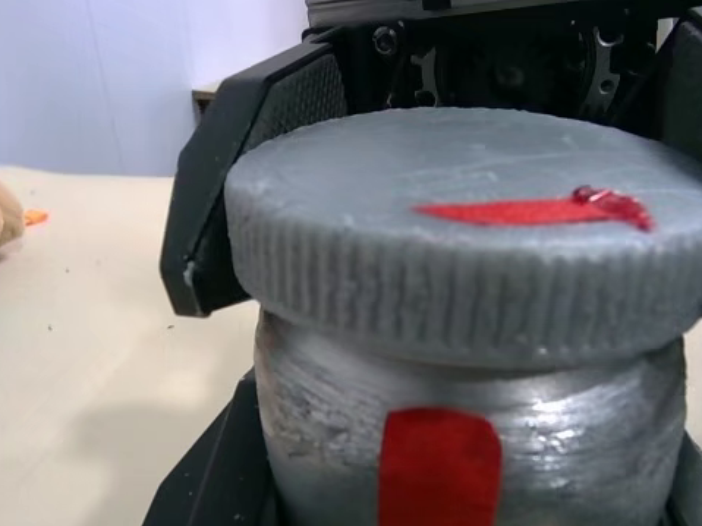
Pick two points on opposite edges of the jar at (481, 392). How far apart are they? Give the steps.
True size ≈ 4.6 cm
Edge pixels: (258, 392), (683, 392)
Size in the image = 683 - 258 = 425 px
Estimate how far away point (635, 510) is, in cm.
5.8
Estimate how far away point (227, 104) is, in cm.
7.2
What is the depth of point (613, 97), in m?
0.103
